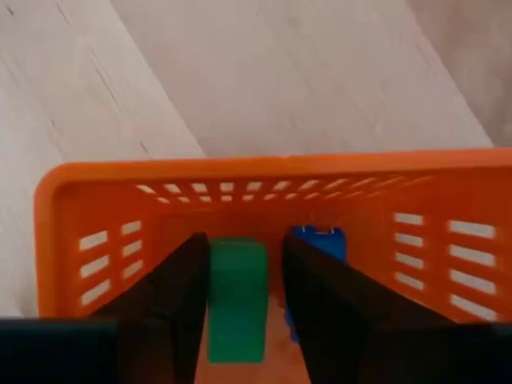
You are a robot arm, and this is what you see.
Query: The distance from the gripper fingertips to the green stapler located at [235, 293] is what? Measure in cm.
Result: Roughly 1.8 cm.
